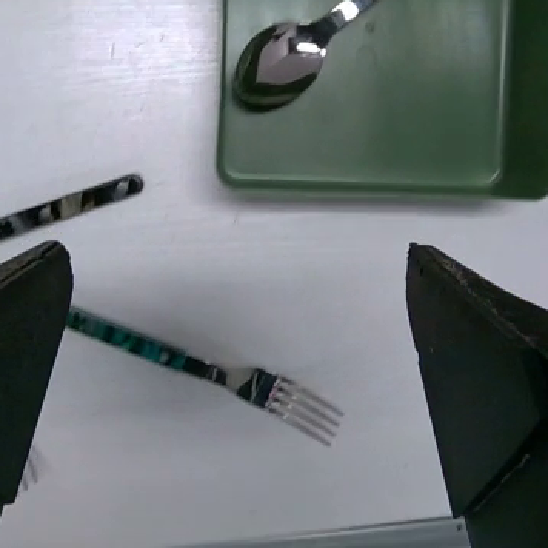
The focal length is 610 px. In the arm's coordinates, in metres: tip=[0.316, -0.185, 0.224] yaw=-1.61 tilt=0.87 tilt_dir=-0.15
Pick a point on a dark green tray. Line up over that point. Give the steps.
Dark green tray: pixel (434, 97)
Going straight down, the gripper lands at: (205, 210)
Offset right in the picture ~ 0.139 m
Offset up in the picture ~ 0.069 m
Picture right, in the arm's axes = (cos(yaw), sin(yaw)) = (cos(-1.61), sin(-1.61)) = (-0.039, -0.999)
Picture up, in the arm's axes = (-sin(yaw), cos(yaw)) = (0.999, -0.039)
Move = offset right * picture right + offset up * picture up = 0.139 * (-0.039, -0.999) + 0.069 * (0.999, -0.039) = (0.064, -0.142) m
Target = tip + move = (0.316, -0.185) + (0.064, -0.142) = (0.380, -0.327) m
Length of the move = sqrt(0.064**2 + (-0.142)**2) = 0.156 m
Already lined up (within 0.02 m)? 0.156 >= 0.02, so no
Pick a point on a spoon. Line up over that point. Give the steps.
Spoon: pixel (280, 60)
Going straight down, the gripper lands at: (205, 210)
Offset right in the picture ~ 0.040 m
Offset up in the picture ~ 0.084 m
Picture right, in the arm's axes = (cos(yaw), sin(yaw)) = (cos(-1.61), sin(-1.61)) = (-0.039, -0.999)
Picture up, in the arm's axes = (-sin(yaw), cos(yaw)) = (0.999, -0.039)
Move = offset right * picture right + offset up * picture up = 0.040 * (-0.039, -0.999) + 0.084 * (0.999, -0.039) = (0.082, -0.043) m
Target = tip + move = (0.316, -0.185) + (0.082, -0.043) = (0.398, -0.228) m
Length of the move = sqrt(0.082**2 + (-0.043)**2) = 0.093 m
Already lined up (within 0.02 m)? 0.093 >= 0.02, so no
